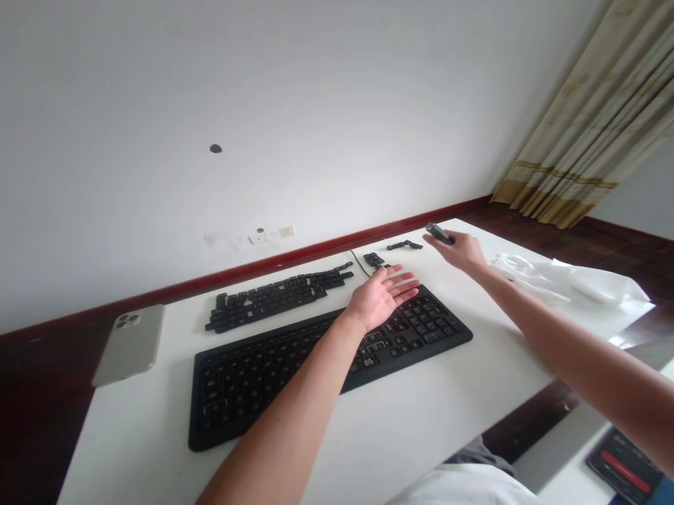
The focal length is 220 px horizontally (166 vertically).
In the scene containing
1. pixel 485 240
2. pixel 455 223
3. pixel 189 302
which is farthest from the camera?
pixel 455 223

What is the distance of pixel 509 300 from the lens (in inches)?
13.16

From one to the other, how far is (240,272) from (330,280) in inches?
42.06

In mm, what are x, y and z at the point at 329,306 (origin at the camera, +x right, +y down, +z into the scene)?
(-14, 138, 419)

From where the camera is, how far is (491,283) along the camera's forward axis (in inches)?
13.92

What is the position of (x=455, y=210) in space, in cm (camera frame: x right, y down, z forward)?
(119.0, -55.9, 213.0)

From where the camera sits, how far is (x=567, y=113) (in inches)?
56.51

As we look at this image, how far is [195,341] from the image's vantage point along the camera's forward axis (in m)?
0.389

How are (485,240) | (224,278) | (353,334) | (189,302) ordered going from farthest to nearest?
(224,278) → (485,240) → (189,302) → (353,334)

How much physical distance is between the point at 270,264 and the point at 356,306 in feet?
3.782

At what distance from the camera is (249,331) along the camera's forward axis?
39.1 cm

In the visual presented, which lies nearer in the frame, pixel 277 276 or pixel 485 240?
pixel 277 276

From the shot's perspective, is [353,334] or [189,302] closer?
[353,334]

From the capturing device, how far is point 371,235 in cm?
171.8

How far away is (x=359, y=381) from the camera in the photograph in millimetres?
302

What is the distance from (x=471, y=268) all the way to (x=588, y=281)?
24.9 centimetres

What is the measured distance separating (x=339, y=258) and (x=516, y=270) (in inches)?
15.52

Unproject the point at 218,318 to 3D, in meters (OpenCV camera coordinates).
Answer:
(-0.227, 0.166, 0.425)

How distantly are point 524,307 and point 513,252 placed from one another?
28.5 cm

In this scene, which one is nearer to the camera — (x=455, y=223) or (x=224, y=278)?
(x=455, y=223)

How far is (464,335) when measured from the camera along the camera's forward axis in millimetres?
348

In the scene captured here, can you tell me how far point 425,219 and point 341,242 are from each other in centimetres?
98.3

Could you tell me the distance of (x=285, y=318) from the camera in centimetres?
40.6
